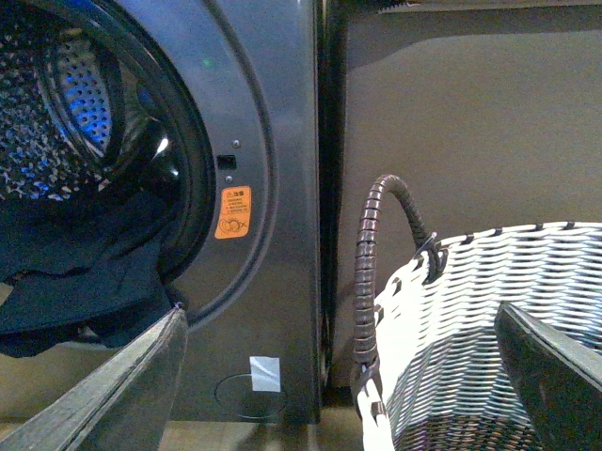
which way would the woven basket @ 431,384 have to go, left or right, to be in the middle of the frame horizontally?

Left

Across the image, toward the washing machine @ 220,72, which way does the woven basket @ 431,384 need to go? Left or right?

Left

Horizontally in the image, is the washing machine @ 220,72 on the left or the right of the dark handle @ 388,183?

Left

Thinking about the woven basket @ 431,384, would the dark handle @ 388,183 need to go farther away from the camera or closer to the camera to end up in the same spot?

Farther

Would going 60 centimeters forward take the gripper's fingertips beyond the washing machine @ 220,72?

Yes

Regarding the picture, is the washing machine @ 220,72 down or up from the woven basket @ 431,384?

Up

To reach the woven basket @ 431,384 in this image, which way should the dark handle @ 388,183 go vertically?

Down

